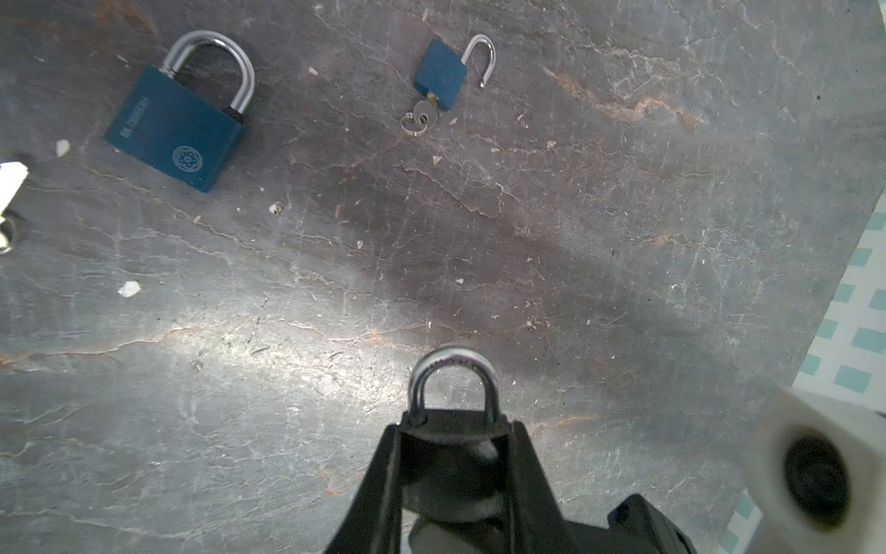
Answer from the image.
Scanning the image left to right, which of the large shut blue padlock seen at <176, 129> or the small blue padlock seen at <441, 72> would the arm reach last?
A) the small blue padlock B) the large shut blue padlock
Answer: A
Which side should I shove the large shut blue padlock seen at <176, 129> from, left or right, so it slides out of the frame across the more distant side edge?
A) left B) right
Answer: A
